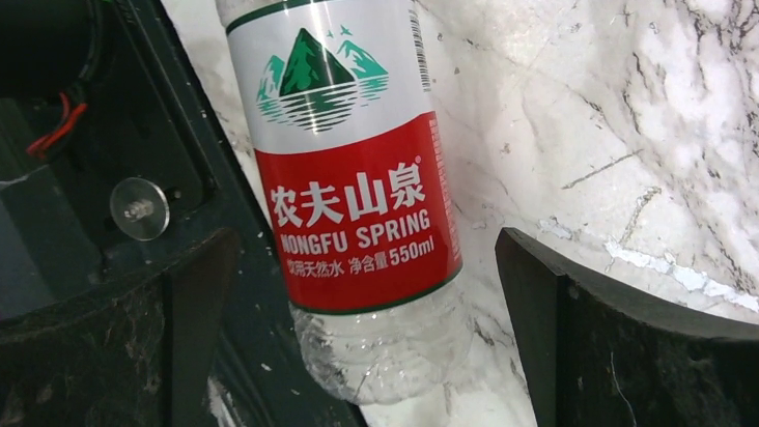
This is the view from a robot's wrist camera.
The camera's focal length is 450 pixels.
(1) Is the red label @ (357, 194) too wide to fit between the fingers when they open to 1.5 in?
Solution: yes
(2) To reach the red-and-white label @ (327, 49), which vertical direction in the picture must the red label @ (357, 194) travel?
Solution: up
